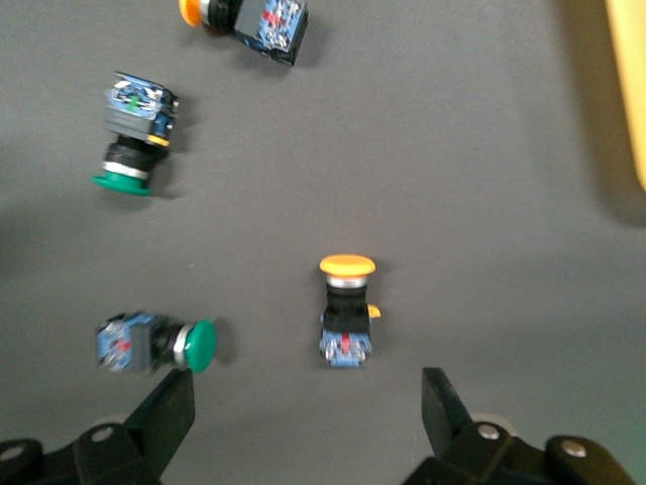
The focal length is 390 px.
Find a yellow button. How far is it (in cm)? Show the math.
Pixel: (337, 265)
Edge pixels: (320, 265), (374, 265)
Size in pixels = 374 − 320 = 54 px
True size ≈ 3.8 cm
Distance = focal length × true size / size in pixels = 390 × 3.8 / 54 = 27.4 cm
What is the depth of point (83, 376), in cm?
31.7
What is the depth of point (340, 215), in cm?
29.3
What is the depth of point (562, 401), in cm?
30.6
